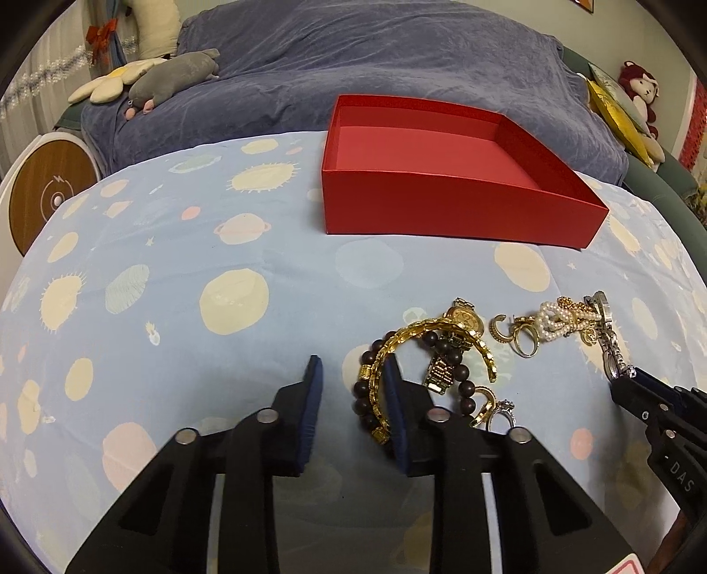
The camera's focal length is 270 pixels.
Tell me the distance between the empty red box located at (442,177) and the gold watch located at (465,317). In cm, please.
8.4
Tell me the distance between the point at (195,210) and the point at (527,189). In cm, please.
26.5
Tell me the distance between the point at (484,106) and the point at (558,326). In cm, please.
81.7
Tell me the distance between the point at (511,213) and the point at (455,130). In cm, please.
23.6
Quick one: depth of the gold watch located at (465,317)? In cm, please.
13.6
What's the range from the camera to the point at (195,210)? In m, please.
0.204
